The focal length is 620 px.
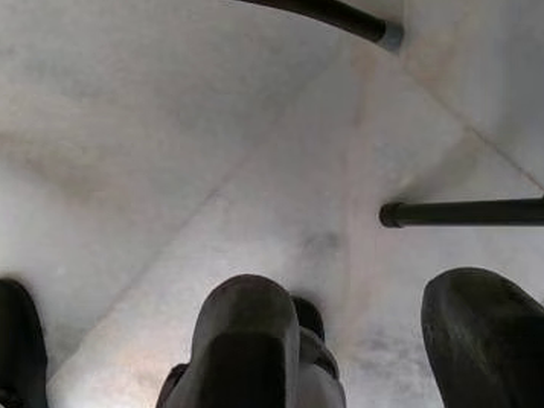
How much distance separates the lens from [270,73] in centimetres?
61.8

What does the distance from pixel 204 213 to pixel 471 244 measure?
267mm

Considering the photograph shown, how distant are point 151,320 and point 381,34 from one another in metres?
0.361

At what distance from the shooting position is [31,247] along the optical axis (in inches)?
24.45

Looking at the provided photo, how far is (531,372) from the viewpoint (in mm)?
68

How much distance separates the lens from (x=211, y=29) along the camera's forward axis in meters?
0.620

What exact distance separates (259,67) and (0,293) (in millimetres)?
339

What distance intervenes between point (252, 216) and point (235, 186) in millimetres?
34

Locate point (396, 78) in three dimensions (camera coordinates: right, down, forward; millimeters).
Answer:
(123, -122, 614)

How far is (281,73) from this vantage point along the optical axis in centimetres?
61.8

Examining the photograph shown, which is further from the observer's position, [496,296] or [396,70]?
[396,70]

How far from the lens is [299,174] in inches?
24.21

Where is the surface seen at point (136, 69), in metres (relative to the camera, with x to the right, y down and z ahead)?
(-0.133, -0.132, 0.622)

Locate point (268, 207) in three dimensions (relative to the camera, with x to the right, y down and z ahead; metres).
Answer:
(-0.003, 0.005, 0.615)

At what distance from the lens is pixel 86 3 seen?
625 mm

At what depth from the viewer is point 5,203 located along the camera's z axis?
624 millimetres

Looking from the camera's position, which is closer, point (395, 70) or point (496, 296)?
point (496, 296)

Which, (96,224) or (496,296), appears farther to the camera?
(96,224)

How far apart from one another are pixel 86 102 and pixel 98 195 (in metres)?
0.093

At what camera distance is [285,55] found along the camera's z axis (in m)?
0.618
